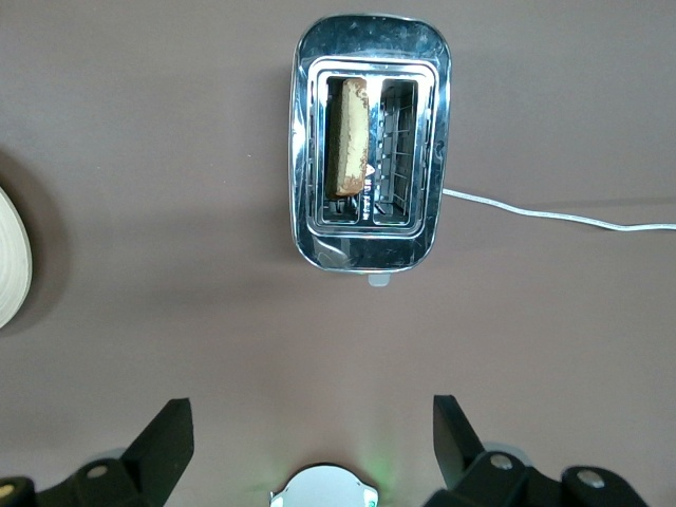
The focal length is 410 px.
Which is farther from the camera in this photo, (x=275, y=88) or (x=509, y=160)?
(x=509, y=160)

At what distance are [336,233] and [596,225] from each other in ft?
1.421

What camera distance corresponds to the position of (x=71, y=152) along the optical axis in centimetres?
55.1

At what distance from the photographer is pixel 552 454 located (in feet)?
2.345

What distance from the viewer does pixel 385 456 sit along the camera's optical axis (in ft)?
2.300

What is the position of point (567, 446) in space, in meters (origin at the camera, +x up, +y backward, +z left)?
(-0.336, -0.711, -0.399)

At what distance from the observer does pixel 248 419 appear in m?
0.670

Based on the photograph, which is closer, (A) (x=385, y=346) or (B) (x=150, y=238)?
(B) (x=150, y=238)

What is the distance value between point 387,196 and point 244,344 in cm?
32.6

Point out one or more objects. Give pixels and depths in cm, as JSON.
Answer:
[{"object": "toaster", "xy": [370, 243], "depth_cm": 41.8}]

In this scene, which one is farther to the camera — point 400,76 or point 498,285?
point 498,285

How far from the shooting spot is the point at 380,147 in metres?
0.503

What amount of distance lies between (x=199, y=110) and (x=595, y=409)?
78.9cm

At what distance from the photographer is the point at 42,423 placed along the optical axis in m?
0.654

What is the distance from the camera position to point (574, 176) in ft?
1.927

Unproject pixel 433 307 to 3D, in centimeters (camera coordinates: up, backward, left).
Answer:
(-8.2, -63.2, -14.4)

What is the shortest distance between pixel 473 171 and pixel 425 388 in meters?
0.352

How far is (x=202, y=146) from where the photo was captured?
1.823ft
